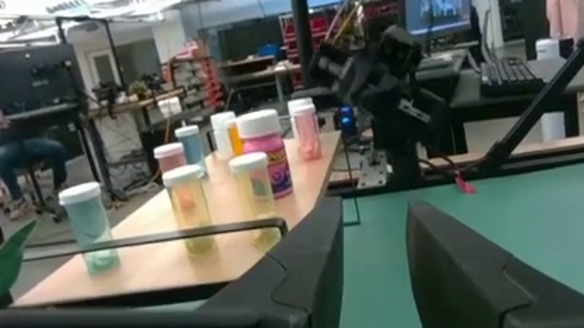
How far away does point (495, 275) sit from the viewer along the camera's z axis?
66 mm

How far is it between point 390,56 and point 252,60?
13.369 ft

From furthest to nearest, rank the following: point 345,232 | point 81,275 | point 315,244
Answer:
point 345,232
point 81,275
point 315,244

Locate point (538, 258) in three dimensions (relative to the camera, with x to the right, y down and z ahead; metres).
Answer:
(0.238, 0.092, 0.420)

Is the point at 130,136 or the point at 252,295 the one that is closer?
the point at 252,295

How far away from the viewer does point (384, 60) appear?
1.839 ft

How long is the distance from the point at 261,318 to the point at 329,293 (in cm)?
3.8

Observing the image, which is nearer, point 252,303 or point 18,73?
point 252,303

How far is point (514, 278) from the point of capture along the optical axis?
0.065 m

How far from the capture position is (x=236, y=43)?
15.007 ft

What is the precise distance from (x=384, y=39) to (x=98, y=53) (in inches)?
185.86

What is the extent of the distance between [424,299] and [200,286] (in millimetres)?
241

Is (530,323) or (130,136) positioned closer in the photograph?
(530,323)

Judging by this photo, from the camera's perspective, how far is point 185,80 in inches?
183.64

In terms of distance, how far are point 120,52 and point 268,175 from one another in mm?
4741

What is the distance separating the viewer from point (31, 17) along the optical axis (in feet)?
15.099

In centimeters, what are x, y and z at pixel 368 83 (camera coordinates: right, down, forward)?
(9.7, -10.3, 56.1)

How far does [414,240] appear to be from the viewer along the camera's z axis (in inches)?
3.58

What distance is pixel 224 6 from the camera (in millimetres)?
4767

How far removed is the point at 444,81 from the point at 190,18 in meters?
4.245

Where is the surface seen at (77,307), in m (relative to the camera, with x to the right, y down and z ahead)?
(-0.144, 0.097, 0.325)

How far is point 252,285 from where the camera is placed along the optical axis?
0.218 ft

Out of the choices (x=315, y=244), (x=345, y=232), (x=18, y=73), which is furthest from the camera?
(x=18, y=73)
